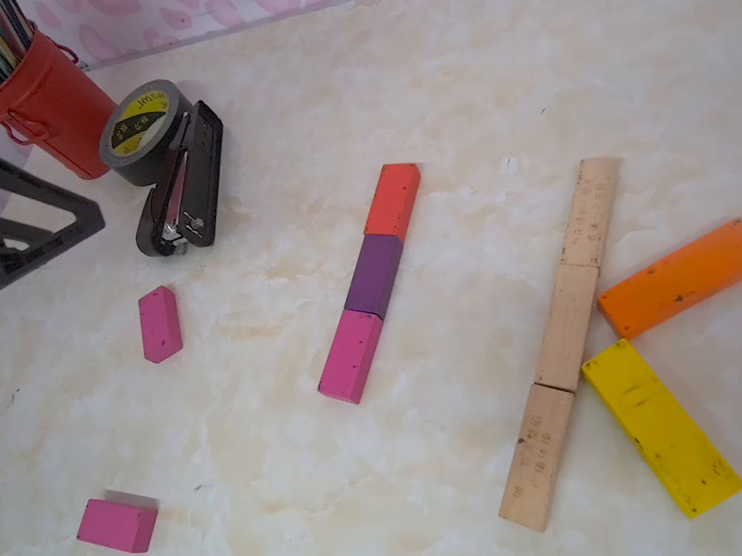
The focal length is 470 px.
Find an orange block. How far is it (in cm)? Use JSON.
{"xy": [684, 277], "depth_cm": 27.1}
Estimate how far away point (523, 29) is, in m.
0.394
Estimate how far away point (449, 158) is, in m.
0.377
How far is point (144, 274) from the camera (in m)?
0.459
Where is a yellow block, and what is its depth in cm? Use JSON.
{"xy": [661, 429], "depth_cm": 24.9}
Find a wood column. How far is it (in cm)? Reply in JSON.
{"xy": [562, 340], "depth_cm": 28.3}
